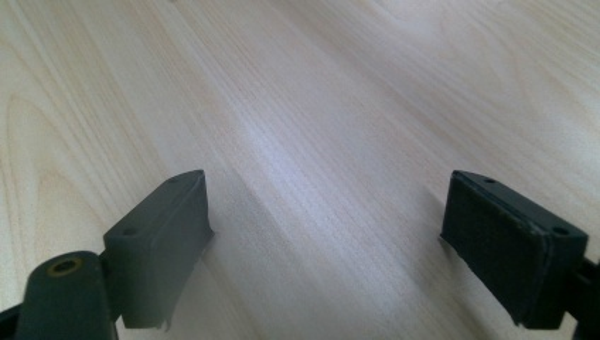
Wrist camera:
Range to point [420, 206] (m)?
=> approximately 0.107 m
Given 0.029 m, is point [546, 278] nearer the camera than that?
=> no
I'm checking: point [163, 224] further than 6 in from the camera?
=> no
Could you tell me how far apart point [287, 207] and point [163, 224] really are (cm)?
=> approximately 4.9 cm
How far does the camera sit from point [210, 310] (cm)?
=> approximately 9.3 cm
